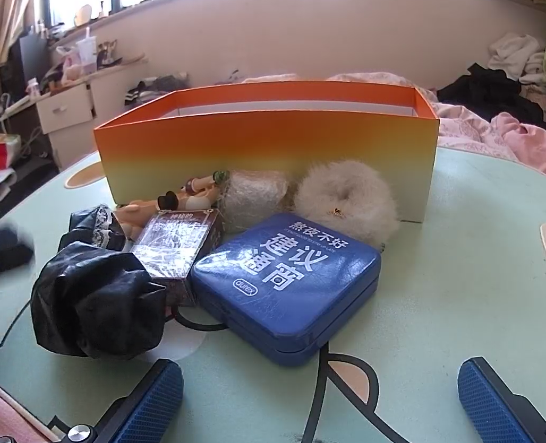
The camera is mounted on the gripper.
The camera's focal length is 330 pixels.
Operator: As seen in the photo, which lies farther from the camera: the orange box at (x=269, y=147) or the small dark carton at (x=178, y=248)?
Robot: The orange box.
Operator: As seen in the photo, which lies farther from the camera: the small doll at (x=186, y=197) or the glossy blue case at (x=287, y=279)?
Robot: The small doll.
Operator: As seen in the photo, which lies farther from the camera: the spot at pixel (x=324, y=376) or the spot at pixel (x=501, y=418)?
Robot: The spot at pixel (x=324, y=376).
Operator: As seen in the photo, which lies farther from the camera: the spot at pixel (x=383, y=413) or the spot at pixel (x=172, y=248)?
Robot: The spot at pixel (x=172, y=248).
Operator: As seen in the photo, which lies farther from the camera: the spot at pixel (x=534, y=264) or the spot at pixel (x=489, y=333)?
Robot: The spot at pixel (x=534, y=264).
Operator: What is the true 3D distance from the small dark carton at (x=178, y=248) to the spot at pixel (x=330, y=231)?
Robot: 2.9 inches.
